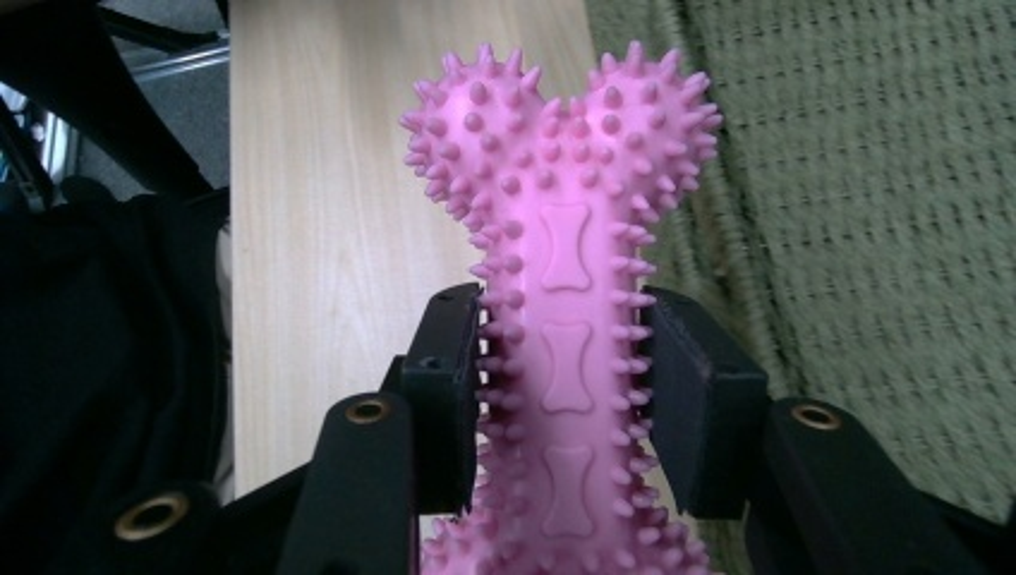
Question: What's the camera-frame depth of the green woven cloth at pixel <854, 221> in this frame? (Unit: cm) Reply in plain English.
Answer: Along the camera's viewing axis, the green woven cloth at pixel <854, 221> is 25.8 cm out.

